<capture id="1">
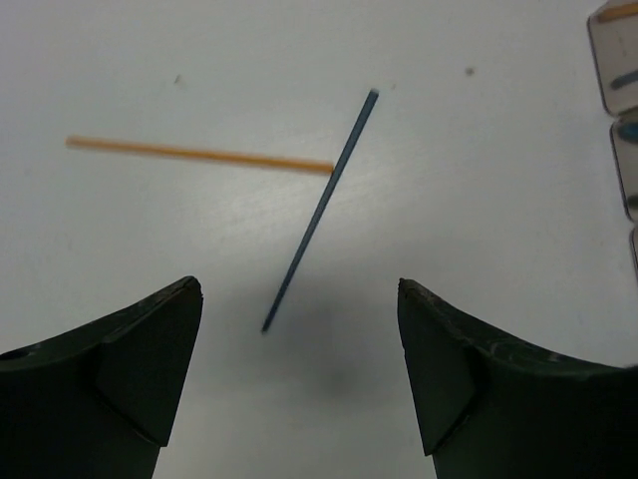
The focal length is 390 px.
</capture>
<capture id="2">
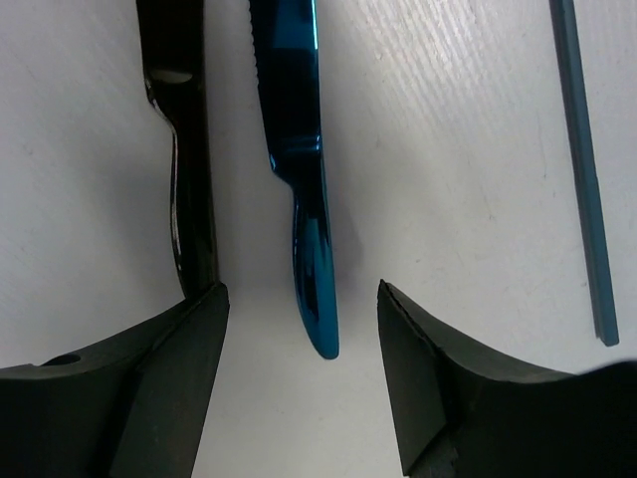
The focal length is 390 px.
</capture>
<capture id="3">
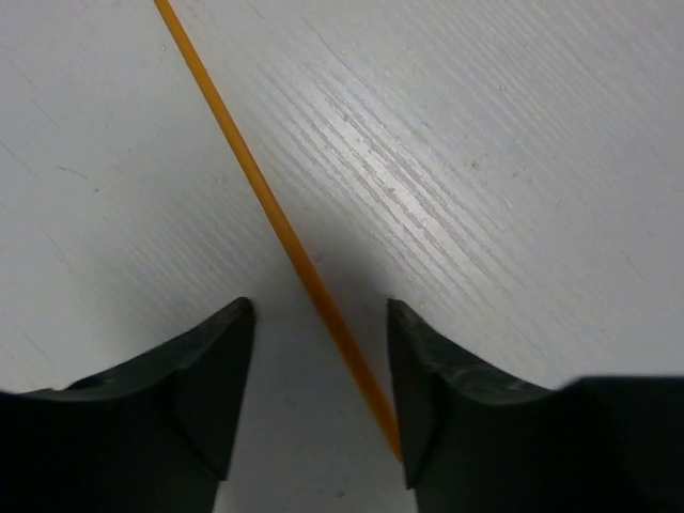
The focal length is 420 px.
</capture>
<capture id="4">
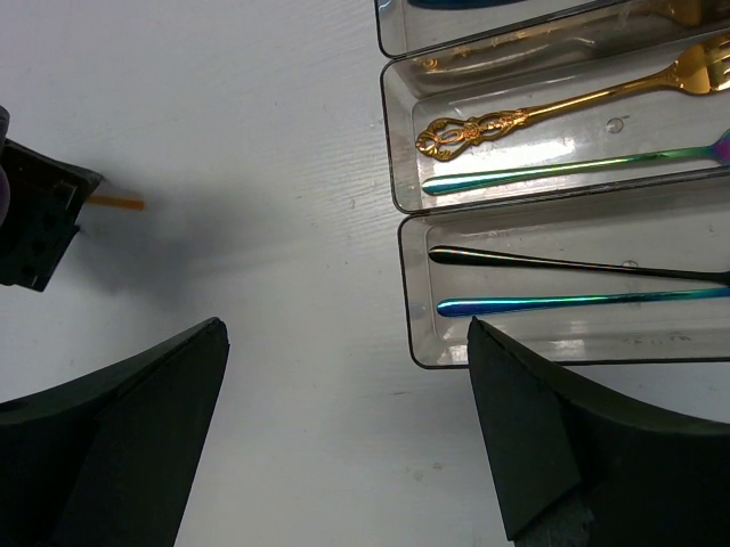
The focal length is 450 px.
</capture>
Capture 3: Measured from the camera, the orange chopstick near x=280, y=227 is 14.7 centimeters away.
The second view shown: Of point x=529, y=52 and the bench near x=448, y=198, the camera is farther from the bench near x=448, y=198.
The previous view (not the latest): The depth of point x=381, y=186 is 14.6 centimeters.
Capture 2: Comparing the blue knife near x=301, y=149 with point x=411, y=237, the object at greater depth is point x=411, y=237.
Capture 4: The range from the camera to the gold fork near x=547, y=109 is 25.3 centimeters.
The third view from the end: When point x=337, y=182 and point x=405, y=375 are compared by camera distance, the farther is point x=337, y=182.
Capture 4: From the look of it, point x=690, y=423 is 7.0 centimeters from the camera.
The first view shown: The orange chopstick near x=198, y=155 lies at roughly 27.8 centimeters from the camera.
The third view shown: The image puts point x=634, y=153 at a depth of 14.4 centimeters.
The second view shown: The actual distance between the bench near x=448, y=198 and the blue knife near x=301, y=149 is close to 6.2 centimeters.
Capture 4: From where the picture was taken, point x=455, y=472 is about 28.7 centimeters away.
